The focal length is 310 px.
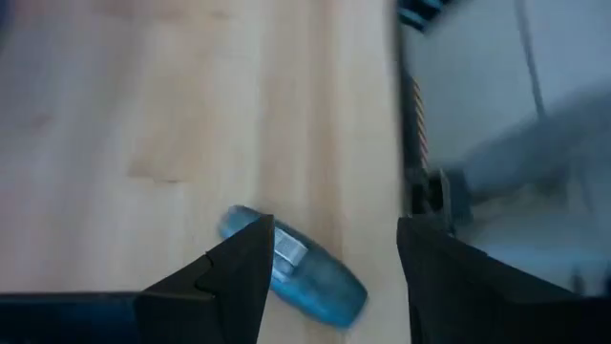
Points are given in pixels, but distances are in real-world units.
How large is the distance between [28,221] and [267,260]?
0.601ft

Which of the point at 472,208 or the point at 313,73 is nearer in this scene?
the point at 472,208

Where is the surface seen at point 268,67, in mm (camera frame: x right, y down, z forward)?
(-35, -96, 276)

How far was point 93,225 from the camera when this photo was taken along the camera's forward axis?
0.198m

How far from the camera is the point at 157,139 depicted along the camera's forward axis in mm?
226

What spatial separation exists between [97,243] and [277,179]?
0.129 metres

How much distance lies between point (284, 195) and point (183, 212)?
0.076 meters

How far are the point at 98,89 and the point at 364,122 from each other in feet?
0.717

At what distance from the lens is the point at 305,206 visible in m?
0.253

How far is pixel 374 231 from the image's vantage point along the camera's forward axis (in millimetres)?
269

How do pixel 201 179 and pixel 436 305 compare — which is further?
pixel 201 179

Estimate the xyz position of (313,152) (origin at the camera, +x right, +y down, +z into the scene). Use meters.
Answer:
(0.005, -0.020, 0.268)

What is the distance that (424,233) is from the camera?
9.0cm

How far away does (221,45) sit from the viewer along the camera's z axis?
265mm

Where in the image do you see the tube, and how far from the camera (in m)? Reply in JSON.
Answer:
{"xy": [310, 277], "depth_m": 0.196}

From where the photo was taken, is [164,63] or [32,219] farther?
[164,63]

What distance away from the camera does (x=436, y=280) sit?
0.261 feet

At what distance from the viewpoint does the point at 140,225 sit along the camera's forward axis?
20.7cm
